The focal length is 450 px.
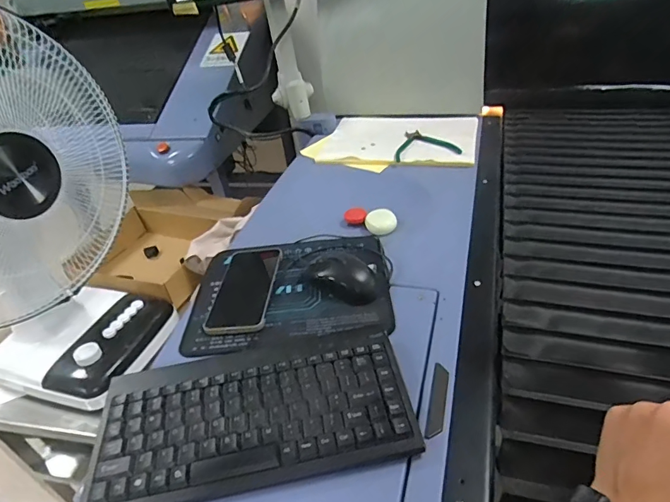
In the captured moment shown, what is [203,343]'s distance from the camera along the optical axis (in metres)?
0.534

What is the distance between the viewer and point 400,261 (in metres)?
0.620

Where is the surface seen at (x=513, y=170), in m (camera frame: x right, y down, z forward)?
(0.317, -0.143, 0.794)

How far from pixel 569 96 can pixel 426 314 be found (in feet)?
2.745

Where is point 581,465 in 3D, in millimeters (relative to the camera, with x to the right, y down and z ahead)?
(205, 177, 371)

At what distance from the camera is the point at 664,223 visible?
0.631 metres

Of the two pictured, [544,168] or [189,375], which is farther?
[544,168]

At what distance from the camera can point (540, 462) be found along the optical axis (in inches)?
15.12

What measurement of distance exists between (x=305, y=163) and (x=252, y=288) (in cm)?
31.6

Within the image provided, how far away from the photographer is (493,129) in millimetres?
921

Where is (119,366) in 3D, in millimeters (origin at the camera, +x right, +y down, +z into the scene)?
(-409, 219, 847)

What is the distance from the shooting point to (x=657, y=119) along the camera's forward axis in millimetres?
964

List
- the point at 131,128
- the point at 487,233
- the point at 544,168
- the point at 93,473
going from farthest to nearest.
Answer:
the point at 131,128 > the point at 544,168 > the point at 487,233 > the point at 93,473

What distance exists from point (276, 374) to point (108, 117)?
64.6cm

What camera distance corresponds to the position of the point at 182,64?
171.8 cm

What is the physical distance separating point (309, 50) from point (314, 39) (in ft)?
0.087

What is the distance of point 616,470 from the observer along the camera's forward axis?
0.310 meters

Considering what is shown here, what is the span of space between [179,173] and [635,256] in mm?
1328

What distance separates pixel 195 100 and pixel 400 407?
139.6 centimetres

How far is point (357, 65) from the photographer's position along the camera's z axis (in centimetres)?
109.7

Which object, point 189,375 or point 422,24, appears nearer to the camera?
point 189,375

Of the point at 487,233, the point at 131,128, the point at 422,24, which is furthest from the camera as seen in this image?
the point at 131,128

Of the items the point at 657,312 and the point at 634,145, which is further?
the point at 634,145
